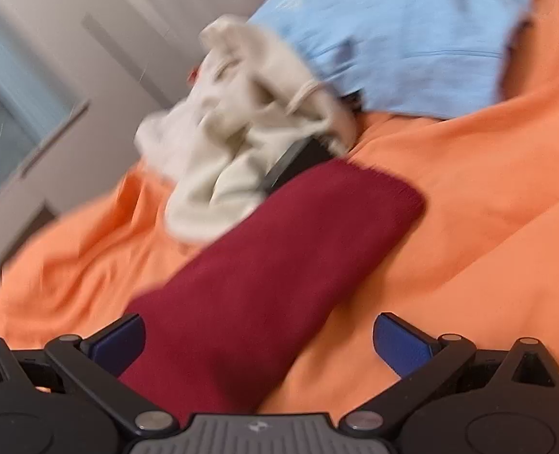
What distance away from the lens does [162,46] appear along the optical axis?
156.2 centimetres

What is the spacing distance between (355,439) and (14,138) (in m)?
2.67

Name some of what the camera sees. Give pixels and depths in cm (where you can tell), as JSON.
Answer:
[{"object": "cream garment", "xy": [235, 137]}, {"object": "light blue garment", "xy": [410, 20], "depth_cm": 20.9}]

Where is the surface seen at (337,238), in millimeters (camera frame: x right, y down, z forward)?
(26, 5, 157)

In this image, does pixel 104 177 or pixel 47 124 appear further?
pixel 47 124

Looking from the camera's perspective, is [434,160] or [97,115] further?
[97,115]

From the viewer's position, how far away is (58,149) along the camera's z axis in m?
1.36

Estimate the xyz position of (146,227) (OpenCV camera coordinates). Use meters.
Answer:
(-0.197, 0.000, 0.507)

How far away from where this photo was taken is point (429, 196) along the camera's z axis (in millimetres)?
150

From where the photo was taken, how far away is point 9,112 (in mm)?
1868

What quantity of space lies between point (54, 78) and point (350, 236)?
2061mm

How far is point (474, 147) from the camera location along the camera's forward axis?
0.486ft

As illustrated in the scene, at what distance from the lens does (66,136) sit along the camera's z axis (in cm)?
137.4

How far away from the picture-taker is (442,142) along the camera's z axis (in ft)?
0.54

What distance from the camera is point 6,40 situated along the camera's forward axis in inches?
57.61

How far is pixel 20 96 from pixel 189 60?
104.0 centimetres

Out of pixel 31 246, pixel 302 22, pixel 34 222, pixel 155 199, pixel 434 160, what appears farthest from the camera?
pixel 34 222

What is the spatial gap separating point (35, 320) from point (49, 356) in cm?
63.9
